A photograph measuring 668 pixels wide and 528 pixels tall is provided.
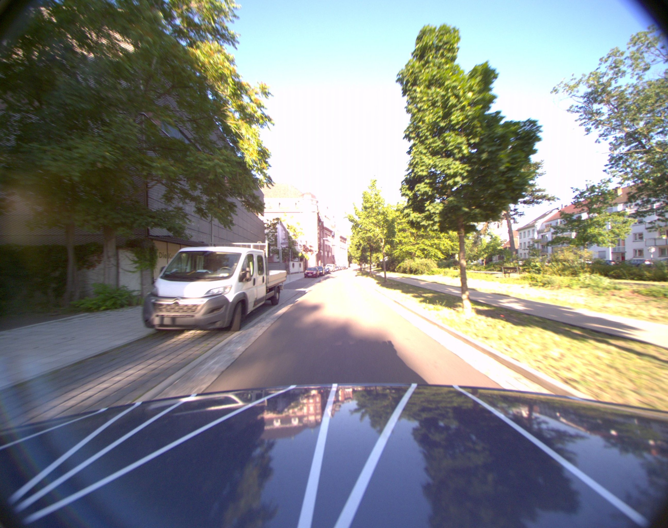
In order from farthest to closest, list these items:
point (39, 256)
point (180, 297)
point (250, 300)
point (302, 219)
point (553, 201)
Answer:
point (302, 219), point (553, 201), point (39, 256), point (250, 300), point (180, 297)

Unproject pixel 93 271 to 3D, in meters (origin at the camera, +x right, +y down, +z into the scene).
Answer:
(-8.88, 0.17, 8.62)

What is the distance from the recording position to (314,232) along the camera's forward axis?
58409 mm

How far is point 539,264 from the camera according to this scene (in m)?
28.7

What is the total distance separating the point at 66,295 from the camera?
840cm

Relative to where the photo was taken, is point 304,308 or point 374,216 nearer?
point 304,308

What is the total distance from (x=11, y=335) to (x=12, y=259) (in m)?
4.40

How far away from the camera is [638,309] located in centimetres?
710

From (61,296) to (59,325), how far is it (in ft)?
8.87

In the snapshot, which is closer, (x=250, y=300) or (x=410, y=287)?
(x=250, y=300)

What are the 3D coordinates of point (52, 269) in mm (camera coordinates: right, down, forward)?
(-10107, 83, 8397)

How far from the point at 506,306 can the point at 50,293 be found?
1632 cm

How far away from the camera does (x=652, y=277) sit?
12438mm

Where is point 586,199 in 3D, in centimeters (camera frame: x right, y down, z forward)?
(4035, -1079, 3774)

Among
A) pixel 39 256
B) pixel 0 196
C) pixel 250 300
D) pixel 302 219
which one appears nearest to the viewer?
pixel 250 300

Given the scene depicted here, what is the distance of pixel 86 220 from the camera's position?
7302 mm

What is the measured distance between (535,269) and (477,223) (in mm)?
31569

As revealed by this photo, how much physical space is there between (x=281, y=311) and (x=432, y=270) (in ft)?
67.7

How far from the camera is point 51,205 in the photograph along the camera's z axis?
7.89m

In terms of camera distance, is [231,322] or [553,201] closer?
[231,322]

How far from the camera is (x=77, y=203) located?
26.2 feet

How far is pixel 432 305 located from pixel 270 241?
42.1 m

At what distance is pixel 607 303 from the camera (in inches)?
313
